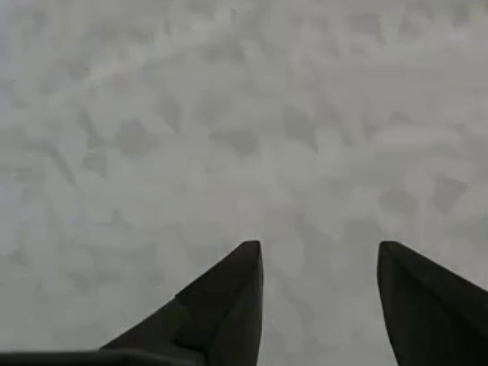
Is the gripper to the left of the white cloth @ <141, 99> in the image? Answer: No.
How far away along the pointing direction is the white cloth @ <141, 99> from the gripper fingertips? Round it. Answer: Around 5 inches forward.
